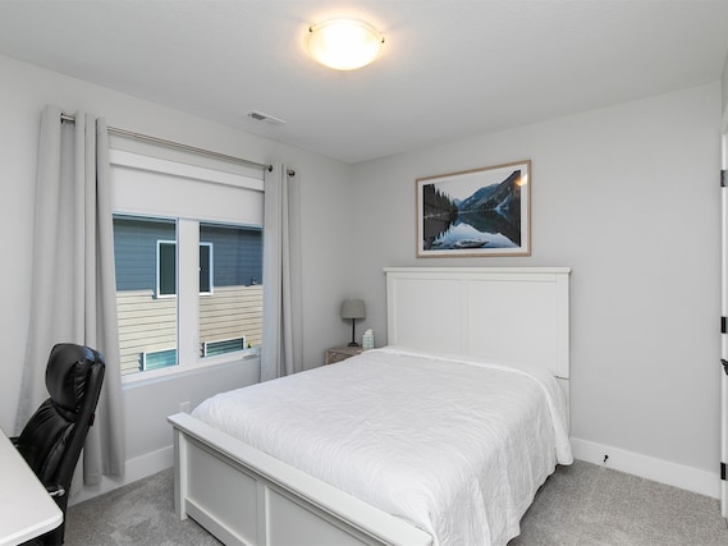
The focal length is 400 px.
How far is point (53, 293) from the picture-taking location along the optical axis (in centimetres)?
234

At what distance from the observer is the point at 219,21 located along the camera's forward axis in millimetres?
1909

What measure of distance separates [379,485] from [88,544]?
5.54ft

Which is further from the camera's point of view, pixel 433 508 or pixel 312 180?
pixel 312 180

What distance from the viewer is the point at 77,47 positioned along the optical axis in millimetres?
2153

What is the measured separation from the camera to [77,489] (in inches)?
94.2

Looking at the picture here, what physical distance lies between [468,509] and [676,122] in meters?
2.71

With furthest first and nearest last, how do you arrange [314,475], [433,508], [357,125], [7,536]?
1. [357,125]
2. [314,475]
3. [433,508]
4. [7,536]

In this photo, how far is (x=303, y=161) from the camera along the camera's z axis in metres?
3.91

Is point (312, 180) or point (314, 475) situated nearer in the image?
point (314, 475)

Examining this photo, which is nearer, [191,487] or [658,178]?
[191,487]

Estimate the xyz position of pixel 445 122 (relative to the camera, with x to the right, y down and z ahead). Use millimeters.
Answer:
(642, -1185, 3177)

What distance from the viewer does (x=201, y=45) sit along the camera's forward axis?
2.12m

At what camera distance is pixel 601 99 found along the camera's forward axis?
9.04 feet

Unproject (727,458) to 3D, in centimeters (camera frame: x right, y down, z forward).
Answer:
(204, 104, 229)

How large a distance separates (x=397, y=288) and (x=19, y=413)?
9.39 ft

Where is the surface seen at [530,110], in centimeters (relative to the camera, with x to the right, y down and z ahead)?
(121, -118, 295)

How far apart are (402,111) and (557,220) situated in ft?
4.75

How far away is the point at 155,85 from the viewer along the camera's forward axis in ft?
8.39

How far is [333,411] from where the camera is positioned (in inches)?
84.1

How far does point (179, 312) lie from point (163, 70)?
66.2 inches

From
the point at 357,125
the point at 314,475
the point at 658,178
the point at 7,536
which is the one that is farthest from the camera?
the point at 357,125

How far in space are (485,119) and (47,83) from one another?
2907 mm
